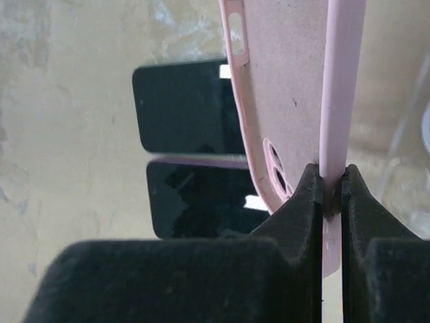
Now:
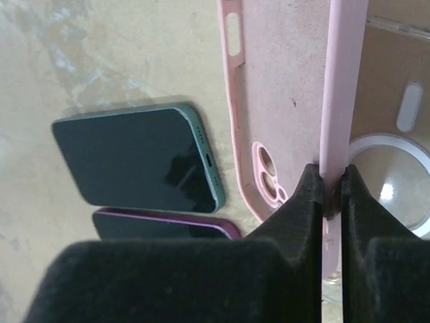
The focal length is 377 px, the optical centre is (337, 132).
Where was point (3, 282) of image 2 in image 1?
out of view
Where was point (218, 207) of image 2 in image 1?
hidden
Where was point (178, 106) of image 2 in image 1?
hidden
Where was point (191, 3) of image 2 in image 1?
out of view
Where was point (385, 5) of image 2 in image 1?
out of view
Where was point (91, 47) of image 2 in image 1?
[199, 1]
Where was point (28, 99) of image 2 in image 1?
[106, 49]
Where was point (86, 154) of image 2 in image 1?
[163, 100]
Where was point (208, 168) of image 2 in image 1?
hidden
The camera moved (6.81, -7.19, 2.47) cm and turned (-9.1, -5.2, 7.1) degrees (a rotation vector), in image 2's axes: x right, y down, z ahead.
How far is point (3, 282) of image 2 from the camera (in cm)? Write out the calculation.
In image 1: out of view, so can't triangulate
Estimated depth: about 48.7 cm
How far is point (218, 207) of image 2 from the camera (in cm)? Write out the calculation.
In image 1: hidden, so can't triangulate
Estimated depth: about 22.8 cm
